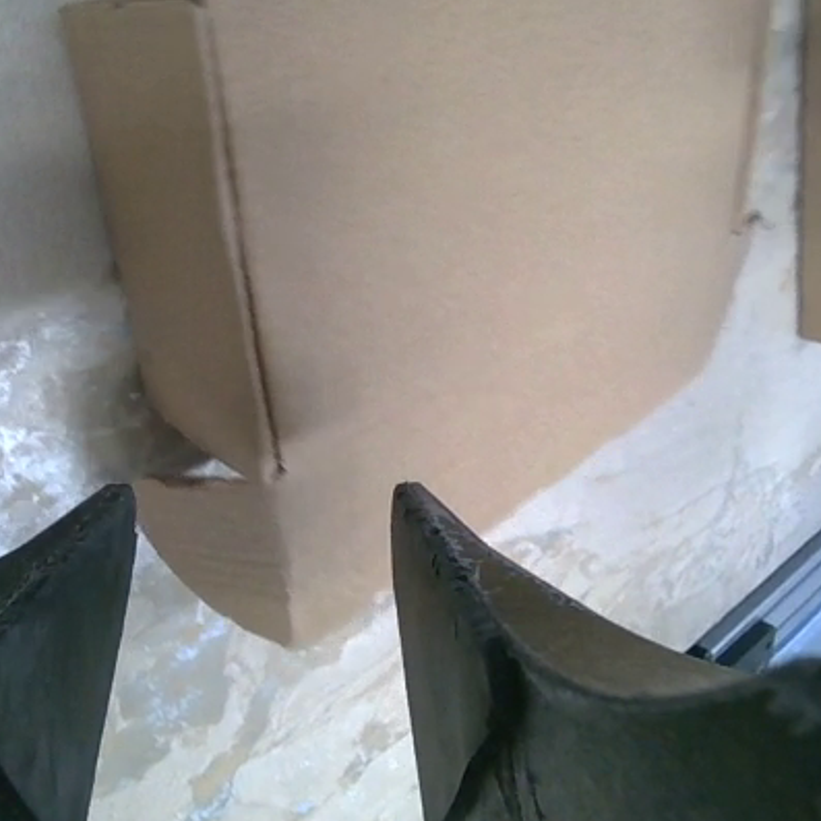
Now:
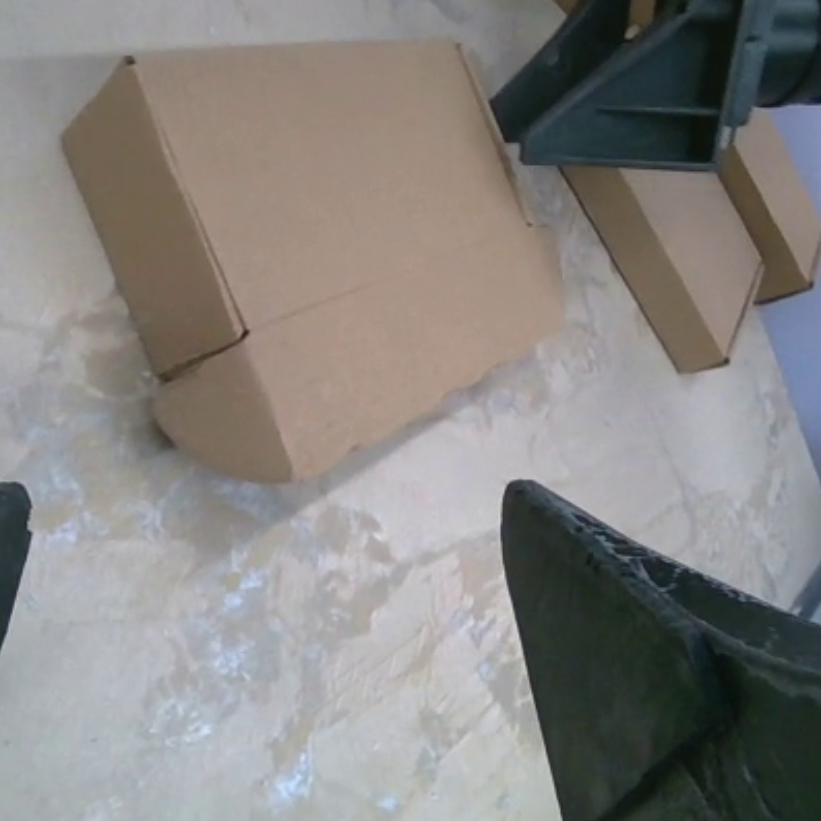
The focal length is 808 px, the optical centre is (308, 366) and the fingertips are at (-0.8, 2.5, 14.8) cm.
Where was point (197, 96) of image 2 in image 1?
[307, 53]
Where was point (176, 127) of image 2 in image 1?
[255, 133]
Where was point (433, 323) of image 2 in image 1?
[548, 404]
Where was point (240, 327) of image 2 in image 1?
[273, 463]
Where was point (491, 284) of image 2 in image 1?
[646, 332]
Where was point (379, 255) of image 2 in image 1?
[514, 315]
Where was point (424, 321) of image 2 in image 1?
[538, 404]
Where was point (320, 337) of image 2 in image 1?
[386, 458]
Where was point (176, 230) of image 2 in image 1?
[212, 295]
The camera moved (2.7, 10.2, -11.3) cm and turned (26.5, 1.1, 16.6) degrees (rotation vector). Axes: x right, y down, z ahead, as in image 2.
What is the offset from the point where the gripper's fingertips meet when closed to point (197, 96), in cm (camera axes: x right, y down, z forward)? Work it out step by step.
Match in image 1: (307, 53)
Lens distortion: small
Without the rotation = (307, 53) rotated by (-26.5, -1.1, -16.6) degrees = (261, 451)
Disparity in y = 451 - 96 = 355 px
Pixels from centre = 451 - 366 = 85 px
Depth = (focal length * move down - pixels from centre * move ahead) / disparity = (808 * 10.2 - 85 * (-11.3)) / 355 = (8241.6 - (-960.5)) / 355 = 9202.1 / 355 = 25.9 cm
Right of the camera = (x - centre x) * depth / focal length = (197 - 308) * 25.9 / 808 = -3.6 cm
Down from the camera = (y - centre y) * depth / focal length = (96 - 366) * 25.9 / 808 = -8.7 cm
From the fingertips = (right, down, depth) - fingertips = (-3.6, -8.7, 25.9) - (-0.8, 2.5, 14.8) = (-2.8, -11.2, 11.1) cm
Is that point where the fingertips would close? no
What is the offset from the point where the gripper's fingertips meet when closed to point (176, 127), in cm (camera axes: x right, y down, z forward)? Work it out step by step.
Match in image 1: (255, 133)
Lens distortion: small
Without the rotation = (255, 133) rotated by (-26.5, -1.1, -16.6) degrees = (231, 536)
Disparity in y = 536 - 127 = 409 px
Pixels from centre = 536 - 366 = 170 px
Depth = (focal length * move down - pixels from centre * move ahead) / disparity = (808 * 10.2 - 170 * (-11.3)) / 409 = (8241.6 - (-1921)) / 409 = 10162.6 / 409 = 24.8 cm
Right of the camera = (x - centre x) * depth / focal length = (176 - 308) * 24.8 / 808 = -4.1 cm
Down from the camera = (y - centre y) * depth / focal length = (127 - 366) * 24.8 / 808 = -7.3 cm
From the fingertips = (right, down, depth) - fingertips = (-4.1, -7.3, 24.8) - (-0.8, 2.5, 14.8) = (-3.3, -9.8, 10.0) cm
Is that point where the fingertips would close? no
